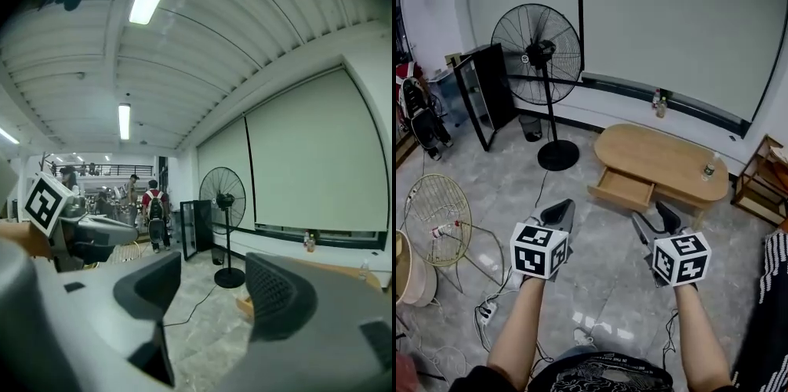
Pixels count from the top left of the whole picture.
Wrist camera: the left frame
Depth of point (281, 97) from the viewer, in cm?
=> 117.7 cm
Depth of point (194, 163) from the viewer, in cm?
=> 328.0 cm
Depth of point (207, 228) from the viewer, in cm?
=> 241.5 cm
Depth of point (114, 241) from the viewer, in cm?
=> 19.2 cm
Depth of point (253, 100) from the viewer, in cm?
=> 147.8 cm
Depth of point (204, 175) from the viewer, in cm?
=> 302.5 cm
